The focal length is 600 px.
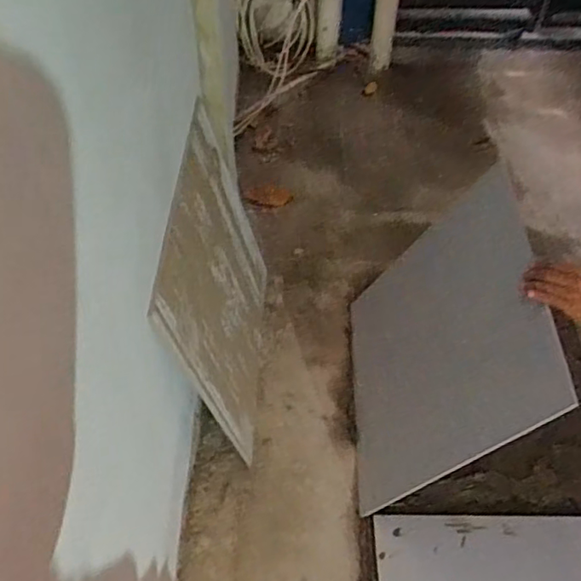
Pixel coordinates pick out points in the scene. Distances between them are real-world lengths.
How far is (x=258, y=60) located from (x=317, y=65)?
0.807 ft

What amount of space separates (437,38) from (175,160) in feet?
6.01

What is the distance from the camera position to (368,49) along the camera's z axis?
2.41 metres

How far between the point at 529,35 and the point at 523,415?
182.8 cm

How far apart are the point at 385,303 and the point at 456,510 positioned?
0.51 meters

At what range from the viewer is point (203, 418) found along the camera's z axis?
1422 mm

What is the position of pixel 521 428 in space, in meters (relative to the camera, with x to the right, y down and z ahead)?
(0.412, 0.245, 1.079)

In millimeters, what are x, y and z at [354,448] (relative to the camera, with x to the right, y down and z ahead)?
(152, 373, 1428)

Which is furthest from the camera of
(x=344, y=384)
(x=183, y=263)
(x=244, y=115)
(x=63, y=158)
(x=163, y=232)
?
(x=244, y=115)

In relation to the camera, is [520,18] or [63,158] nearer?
[63,158]

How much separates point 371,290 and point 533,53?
1.37 metres

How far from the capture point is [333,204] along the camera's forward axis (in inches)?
74.29

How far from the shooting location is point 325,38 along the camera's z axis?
2.35 meters

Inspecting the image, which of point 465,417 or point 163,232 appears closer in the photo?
point 163,232

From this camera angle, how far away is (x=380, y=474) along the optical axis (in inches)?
54.07

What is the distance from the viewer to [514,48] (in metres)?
2.37

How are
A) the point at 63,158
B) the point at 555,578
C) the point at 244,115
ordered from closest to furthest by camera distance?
the point at 63,158
the point at 555,578
the point at 244,115

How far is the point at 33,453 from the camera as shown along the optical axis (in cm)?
55.5

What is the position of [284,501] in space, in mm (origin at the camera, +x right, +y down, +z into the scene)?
(-14, 474, 1361)

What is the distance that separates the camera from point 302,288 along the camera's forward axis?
5.576ft

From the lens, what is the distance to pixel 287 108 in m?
2.21

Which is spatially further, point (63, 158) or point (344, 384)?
point (344, 384)

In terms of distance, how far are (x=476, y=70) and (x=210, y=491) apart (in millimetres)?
1967
